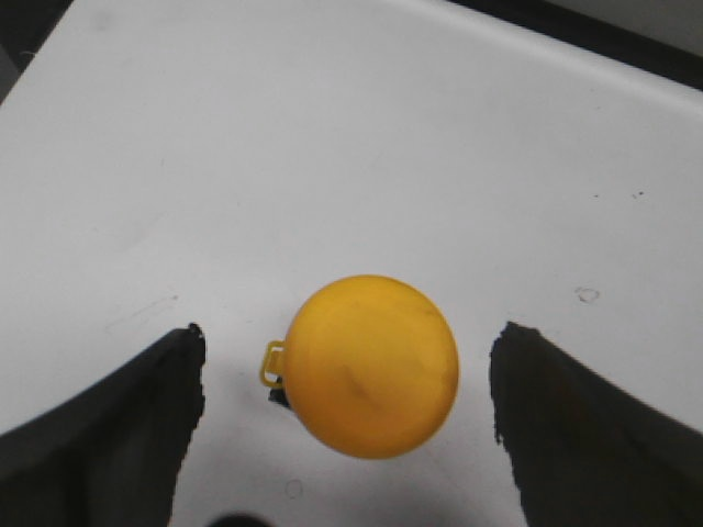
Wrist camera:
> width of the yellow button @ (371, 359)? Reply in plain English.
Around 1.5 inches, I'd say.
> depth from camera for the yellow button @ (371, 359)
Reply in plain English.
Around 4.5 inches.
